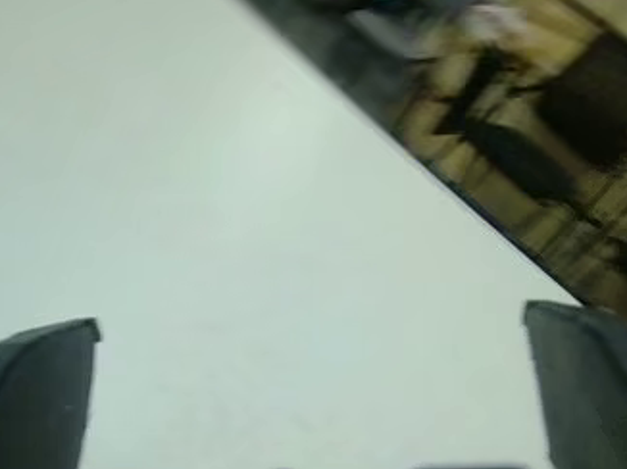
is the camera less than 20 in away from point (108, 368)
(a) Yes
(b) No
(a) Yes
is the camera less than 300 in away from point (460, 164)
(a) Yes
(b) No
(a) Yes
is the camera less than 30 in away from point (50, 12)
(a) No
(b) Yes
(b) Yes
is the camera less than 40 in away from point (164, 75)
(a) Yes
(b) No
(a) Yes
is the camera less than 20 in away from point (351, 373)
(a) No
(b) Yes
(b) Yes
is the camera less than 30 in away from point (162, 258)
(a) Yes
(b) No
(a) Yes
